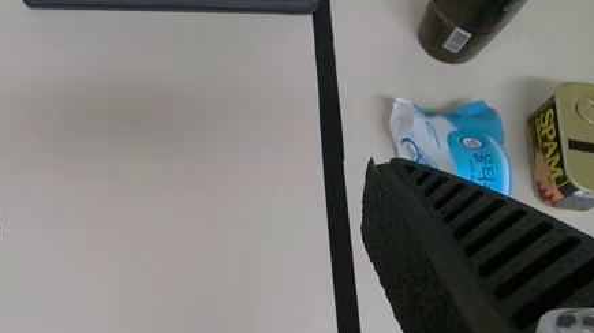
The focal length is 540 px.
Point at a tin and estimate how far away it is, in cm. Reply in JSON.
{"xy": [579, 138], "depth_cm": 43.1}
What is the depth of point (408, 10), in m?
0.540
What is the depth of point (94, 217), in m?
0.445
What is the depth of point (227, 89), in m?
0.498
